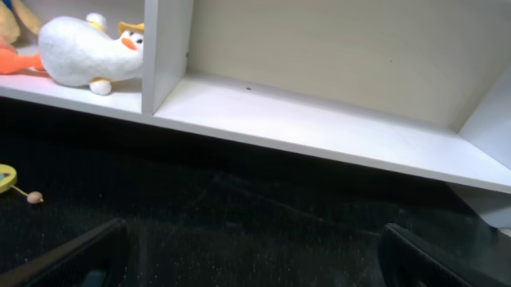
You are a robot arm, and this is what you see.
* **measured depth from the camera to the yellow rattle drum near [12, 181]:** 27.2 centimetres
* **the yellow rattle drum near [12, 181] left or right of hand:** Left
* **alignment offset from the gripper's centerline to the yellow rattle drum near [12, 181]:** 25.6 centimetres left, then 8.8 centimetres down
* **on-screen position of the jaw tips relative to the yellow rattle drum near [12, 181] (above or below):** Below
